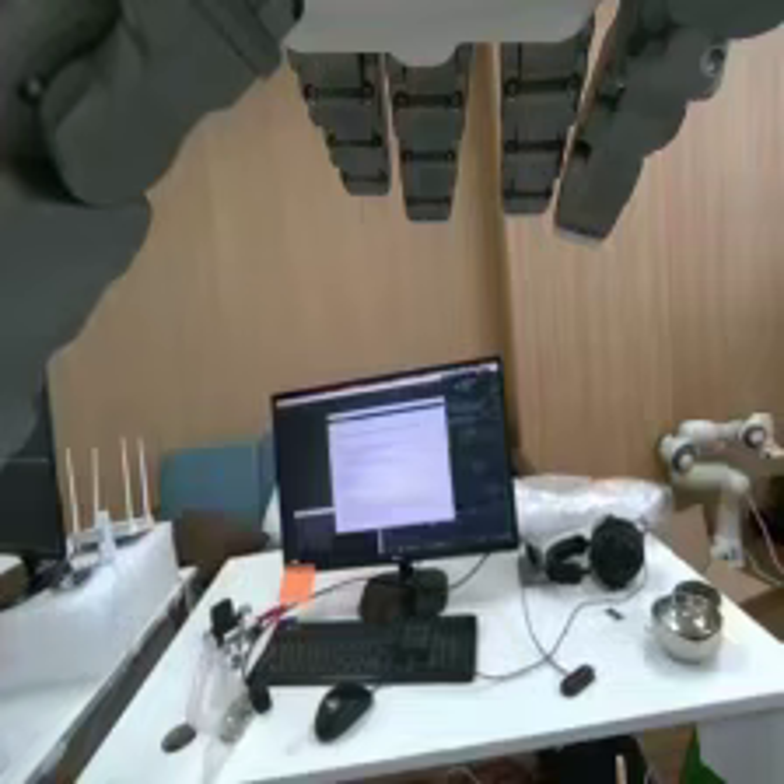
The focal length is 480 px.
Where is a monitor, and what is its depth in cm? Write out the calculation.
Pixel: (404, 470)
Edge pixels: (277, 481), (507, 460)
Apparent size = √((507 - 277)² + (481 - 460)²) = 231 px
Actual size ≈ 53.7 cm
Depth = focal length × actual size / apparent size = 480 × 53.7 / 231 = 111.6 cm
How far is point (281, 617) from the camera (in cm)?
114.3
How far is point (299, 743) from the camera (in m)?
0.783
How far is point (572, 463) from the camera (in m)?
2.636
